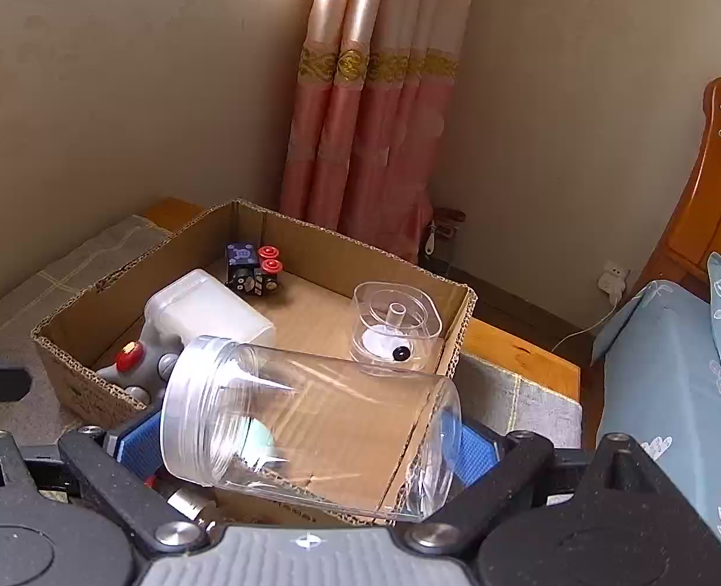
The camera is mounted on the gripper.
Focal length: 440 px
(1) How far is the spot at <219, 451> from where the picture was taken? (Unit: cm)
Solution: 10.7
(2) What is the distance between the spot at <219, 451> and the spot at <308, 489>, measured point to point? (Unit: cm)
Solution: 2.7
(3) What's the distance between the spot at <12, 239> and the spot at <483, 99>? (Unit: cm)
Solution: 121.1
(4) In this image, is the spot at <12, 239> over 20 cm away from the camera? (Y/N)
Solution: Y
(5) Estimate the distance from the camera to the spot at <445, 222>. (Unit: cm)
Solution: 132.2
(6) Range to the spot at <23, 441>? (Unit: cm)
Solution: 23.5
